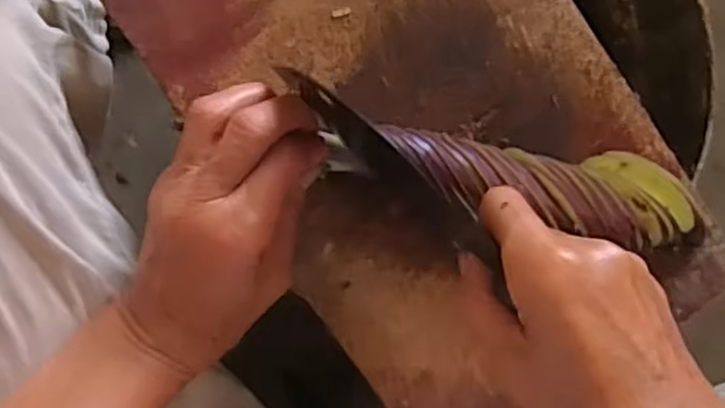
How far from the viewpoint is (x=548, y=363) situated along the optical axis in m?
0.282

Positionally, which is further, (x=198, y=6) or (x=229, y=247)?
(x=198, y=6)

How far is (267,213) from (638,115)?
0.729 feet

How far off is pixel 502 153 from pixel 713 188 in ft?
1.900

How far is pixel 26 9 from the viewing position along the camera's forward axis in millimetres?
344

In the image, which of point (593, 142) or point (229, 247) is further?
point (593, 142)

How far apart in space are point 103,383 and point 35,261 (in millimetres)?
62

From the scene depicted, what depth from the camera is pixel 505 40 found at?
0.401 m

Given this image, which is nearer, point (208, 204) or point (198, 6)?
point (208, 204)

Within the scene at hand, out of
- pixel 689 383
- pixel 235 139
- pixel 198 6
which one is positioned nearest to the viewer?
pixel 689 383

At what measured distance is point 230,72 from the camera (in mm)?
378

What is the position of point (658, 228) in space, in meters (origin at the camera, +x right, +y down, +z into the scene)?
(0.159, 0.012, 0.401)

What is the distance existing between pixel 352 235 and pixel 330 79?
83mm

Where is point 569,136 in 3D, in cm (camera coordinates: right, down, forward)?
(11.5, -3.8, 41.1)

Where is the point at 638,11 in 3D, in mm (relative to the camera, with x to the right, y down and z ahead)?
(186, -129, 487)

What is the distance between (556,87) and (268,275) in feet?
0.614

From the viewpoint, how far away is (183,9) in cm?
37.4

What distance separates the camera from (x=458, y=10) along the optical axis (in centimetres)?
39.6

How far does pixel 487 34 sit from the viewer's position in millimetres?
399

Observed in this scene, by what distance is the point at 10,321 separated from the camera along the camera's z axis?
339mm

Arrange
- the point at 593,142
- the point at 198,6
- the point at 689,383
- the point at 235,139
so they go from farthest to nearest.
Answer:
the point at 593,142
the point at 198,6
the point at 235,139
the point at 689,383

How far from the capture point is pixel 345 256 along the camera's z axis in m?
0.400

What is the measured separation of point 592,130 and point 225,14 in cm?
20.9
